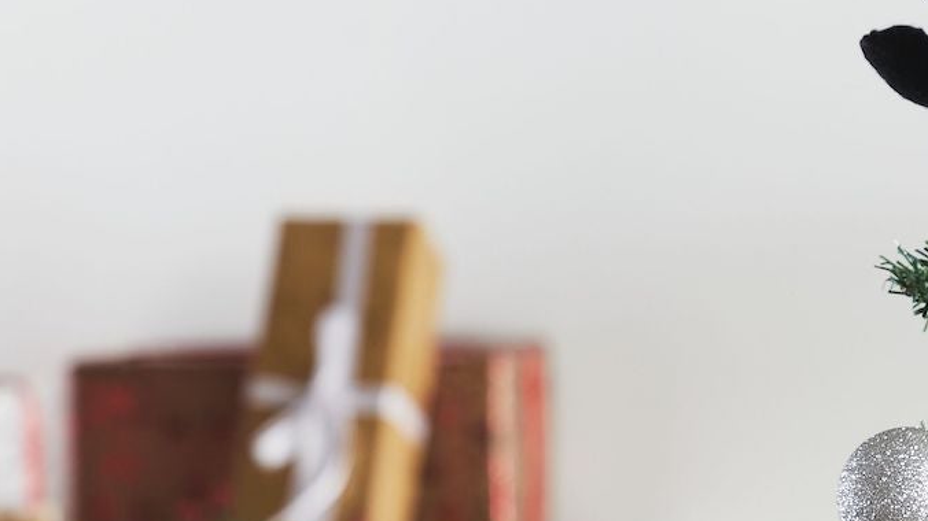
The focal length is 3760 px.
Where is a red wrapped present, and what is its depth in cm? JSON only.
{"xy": [198, 427], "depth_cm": 197.8}
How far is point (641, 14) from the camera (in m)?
2.03
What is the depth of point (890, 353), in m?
2.00
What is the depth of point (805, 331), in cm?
202.0
